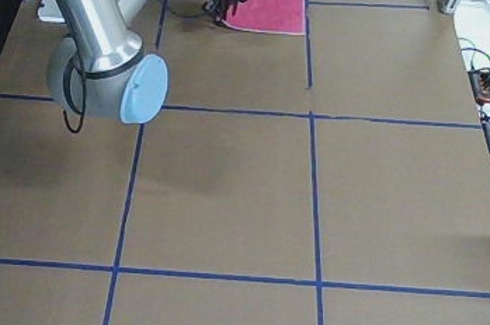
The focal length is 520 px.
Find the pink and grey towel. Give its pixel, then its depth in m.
(277, 4), 1.448 m
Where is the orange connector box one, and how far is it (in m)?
(483, 83), 1.374 m
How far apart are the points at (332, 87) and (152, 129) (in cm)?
45.9
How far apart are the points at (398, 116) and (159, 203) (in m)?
0.602
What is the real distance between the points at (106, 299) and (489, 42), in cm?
128.2
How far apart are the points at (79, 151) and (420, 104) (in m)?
0.824
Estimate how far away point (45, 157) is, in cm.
116.4
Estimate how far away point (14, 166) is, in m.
1.152
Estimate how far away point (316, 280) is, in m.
1.007
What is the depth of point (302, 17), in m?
1.422
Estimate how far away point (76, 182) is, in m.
1.131
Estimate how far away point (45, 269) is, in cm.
102.0
